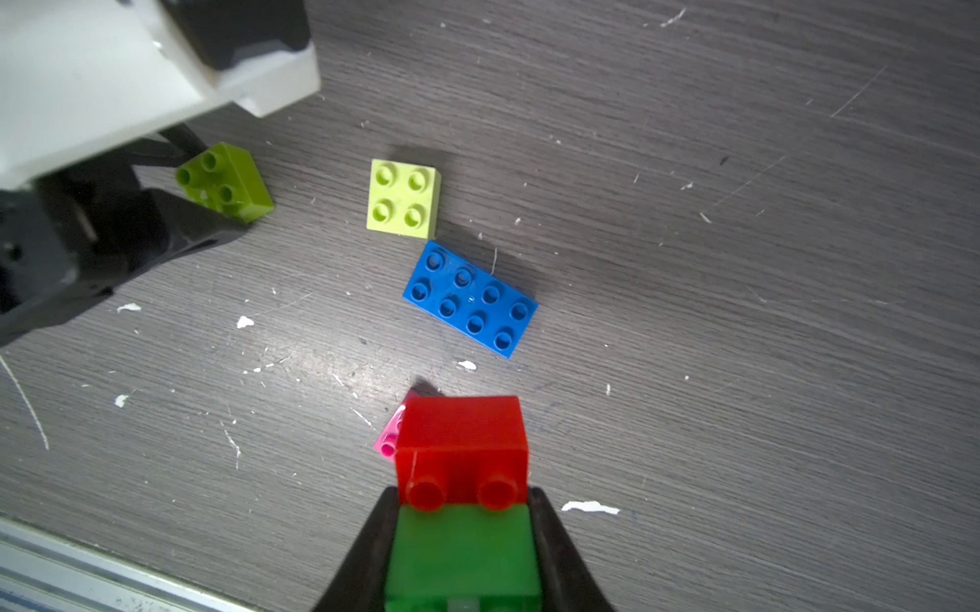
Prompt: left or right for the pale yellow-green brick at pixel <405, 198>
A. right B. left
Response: B

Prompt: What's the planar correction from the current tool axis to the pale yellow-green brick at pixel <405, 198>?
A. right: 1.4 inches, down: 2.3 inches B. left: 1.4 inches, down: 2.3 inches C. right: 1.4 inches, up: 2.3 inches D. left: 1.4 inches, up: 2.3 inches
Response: D

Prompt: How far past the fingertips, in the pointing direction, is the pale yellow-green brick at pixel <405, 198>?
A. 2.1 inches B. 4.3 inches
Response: B

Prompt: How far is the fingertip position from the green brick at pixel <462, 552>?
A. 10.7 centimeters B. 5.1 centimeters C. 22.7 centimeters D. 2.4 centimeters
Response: D

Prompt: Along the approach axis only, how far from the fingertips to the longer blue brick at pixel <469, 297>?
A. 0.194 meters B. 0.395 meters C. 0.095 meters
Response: C

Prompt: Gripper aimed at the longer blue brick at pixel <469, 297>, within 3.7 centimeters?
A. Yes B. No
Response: A

